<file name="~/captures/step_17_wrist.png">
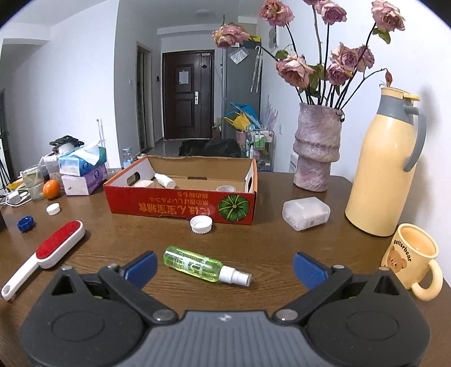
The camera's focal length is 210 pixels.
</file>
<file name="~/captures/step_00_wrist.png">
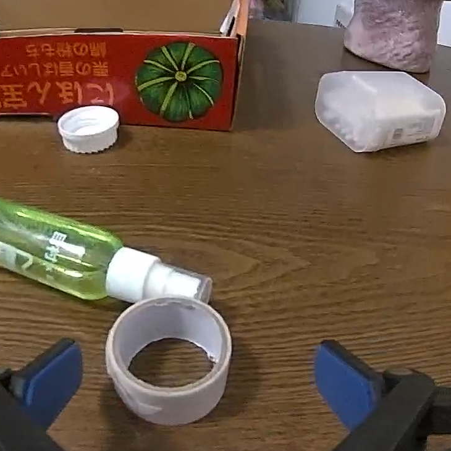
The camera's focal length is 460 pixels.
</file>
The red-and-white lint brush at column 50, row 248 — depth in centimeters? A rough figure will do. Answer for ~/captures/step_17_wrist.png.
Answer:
28 cm
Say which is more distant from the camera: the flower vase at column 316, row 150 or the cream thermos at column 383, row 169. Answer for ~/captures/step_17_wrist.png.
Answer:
The flower vase
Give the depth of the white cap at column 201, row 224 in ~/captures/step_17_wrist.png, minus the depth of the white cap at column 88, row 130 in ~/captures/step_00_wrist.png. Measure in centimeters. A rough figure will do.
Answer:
10 cm
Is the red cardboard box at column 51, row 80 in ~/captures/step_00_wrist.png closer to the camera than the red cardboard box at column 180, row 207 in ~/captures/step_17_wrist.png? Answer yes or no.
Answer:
Yes
